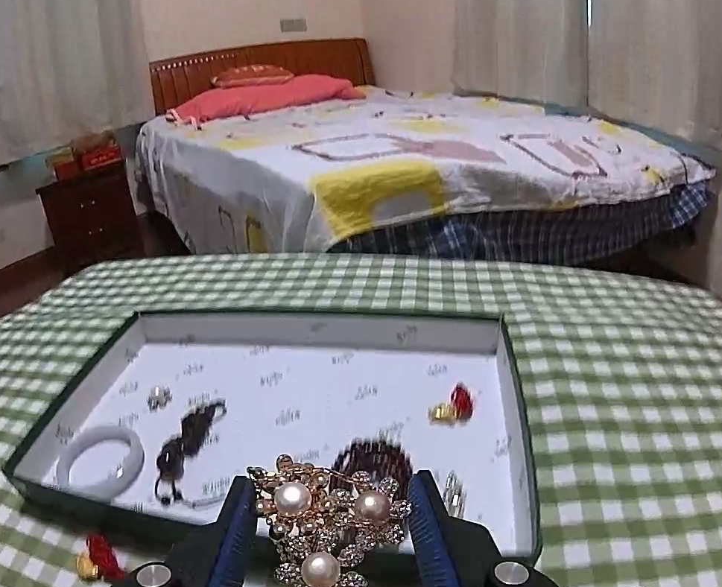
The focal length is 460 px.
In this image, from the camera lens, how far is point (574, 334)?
395 millimetres

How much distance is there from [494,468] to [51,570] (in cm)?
28.8

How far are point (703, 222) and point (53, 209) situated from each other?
2781mm

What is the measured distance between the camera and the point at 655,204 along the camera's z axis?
1090 mm

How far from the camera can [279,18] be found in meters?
2.466

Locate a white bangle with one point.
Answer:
(102,457)

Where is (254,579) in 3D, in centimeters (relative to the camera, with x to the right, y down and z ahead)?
(-5.5, 14.8, 20.1)

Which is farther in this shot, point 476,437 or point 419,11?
point 419,11

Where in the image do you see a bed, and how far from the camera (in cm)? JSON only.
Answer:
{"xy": [402, 174], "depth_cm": 68.4}

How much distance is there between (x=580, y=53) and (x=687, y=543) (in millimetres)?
1880

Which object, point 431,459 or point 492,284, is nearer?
point 431,459

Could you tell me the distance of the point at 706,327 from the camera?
16.29 inches

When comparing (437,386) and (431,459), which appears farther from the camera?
(437,386)

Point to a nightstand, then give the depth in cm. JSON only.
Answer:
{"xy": [89, 211], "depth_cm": 196.0}

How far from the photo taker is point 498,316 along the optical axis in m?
0.356

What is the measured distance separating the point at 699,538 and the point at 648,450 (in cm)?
7.9

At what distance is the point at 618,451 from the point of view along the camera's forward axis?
0.870 ft

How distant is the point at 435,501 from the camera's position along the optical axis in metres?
0.099

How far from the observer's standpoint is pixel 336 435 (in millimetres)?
295

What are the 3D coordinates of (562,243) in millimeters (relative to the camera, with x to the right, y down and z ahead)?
(440, -122, 935)
